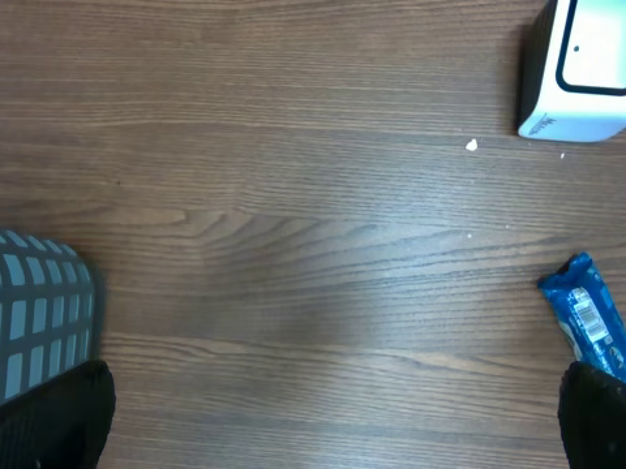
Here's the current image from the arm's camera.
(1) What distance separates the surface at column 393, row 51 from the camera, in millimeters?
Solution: Close to 421 millimeters.
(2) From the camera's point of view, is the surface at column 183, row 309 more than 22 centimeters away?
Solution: yes
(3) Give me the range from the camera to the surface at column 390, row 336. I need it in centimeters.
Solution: The depth is 40.3 centimeters.
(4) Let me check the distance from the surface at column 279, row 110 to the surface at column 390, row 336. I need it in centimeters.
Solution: Looks like 24.8 centimeters.
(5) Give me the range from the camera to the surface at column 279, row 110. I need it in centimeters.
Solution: The camera is 42.4 centimeters from the surface at column 279, row 110.
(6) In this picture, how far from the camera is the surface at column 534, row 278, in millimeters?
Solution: I'd estimate 398 millimeters.
